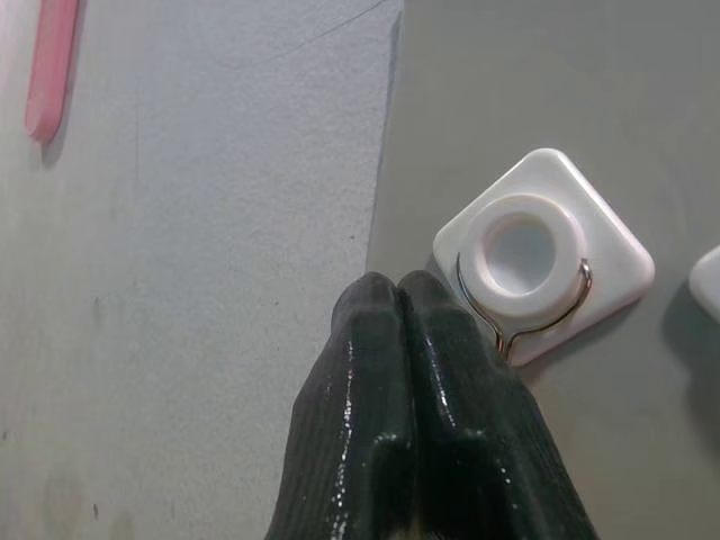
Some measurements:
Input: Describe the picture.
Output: Dark gripper fingers are next to a white square piece with a round raised ring and a curved metal wire, on a grey surface beside a paler one with a pink strip.
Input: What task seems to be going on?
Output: Gripping a wire on a white square piece
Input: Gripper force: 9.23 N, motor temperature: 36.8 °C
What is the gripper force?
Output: The gripper force is 9.23 N.
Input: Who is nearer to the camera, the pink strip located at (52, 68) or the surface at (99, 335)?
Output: The surface at (99, 335).
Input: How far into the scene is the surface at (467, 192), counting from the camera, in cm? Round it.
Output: 12 cm.
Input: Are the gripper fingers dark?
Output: Yes, the gripper fingers are dark.
